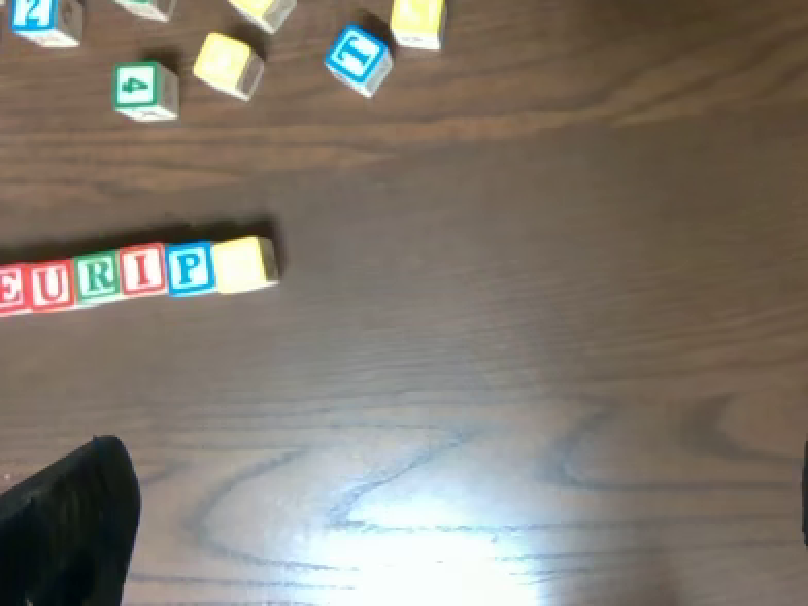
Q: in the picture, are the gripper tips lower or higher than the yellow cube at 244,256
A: Lower.
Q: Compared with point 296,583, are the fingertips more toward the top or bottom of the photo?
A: Top.
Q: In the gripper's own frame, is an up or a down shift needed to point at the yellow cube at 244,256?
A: Down.
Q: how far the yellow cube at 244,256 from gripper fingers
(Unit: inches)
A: Around 13.5 inches.
